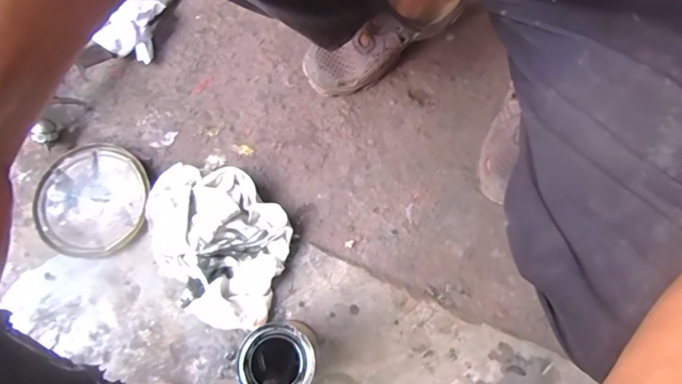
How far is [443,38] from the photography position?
674 mm

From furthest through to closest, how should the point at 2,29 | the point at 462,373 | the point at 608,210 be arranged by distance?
the point at 462,373, the point at 608,210, the point at 2,29

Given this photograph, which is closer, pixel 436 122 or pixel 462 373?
pixel 462 373

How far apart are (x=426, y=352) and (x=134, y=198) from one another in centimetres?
42.9

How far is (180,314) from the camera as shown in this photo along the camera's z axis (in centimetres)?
54.2

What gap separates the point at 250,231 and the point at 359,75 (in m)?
0.27

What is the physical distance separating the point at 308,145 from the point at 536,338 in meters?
0.40

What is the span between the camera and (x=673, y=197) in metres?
0.26

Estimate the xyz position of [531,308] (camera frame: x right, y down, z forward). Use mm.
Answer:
(247, 151, 554)

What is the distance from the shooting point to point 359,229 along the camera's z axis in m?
0.58

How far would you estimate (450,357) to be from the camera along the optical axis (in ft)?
1.73

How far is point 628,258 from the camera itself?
0.26 m

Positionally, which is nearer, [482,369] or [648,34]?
[648,34]

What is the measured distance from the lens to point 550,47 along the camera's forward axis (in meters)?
0.38

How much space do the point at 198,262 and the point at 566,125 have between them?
16.89 inches

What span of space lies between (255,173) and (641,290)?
466 millimetres

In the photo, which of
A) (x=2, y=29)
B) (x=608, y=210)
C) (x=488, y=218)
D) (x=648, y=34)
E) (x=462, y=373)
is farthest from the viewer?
(x=488, y=218)

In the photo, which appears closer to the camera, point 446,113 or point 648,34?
point 648,34

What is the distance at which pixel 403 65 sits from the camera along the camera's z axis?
0.66 m

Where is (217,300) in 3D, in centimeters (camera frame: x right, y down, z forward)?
(-14.9, 13.0, 51.4)

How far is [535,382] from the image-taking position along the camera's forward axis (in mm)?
514

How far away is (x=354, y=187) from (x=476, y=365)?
27.5 centimetres

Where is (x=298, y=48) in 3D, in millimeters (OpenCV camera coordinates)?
(-67, -224, 672)
